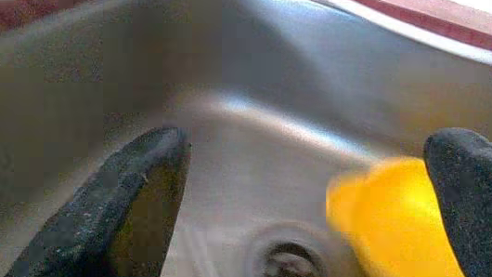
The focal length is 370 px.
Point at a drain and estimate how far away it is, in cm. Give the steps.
Pixel: (286, 269)
Endpoints: (245, 273), (328, 273)
Size in the image = 328 − 245 = 83 px
True size ≈ 6.4 cm
Depth = focal length × true size ÷ size in the image = 370 × 6.4 ÷ 83 = 28.5 cm
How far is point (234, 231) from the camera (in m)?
0.30
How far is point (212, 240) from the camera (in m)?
0.29
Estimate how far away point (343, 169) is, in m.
0.36
